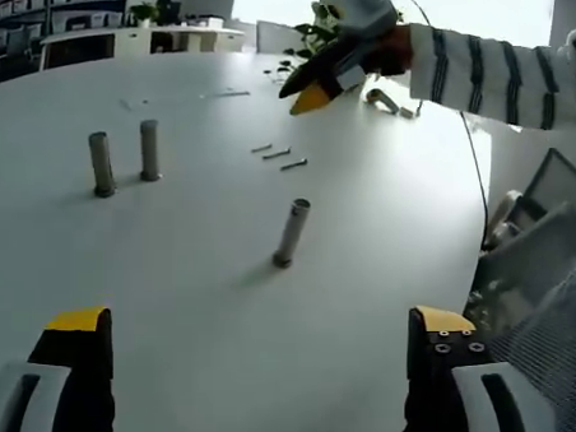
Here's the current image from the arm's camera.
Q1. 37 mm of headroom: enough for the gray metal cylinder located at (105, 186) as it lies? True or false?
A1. false

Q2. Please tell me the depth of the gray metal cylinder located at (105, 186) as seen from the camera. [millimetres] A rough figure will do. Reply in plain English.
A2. I'd estimate 246 mm.

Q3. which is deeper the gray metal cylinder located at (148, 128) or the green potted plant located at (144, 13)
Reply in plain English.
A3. Probably the green potted plant.

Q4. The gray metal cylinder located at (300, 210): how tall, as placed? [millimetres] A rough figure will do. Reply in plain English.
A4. Its top is 64 mm up.

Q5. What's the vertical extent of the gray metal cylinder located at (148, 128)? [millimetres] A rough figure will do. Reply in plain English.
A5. It stands 66 mm high.

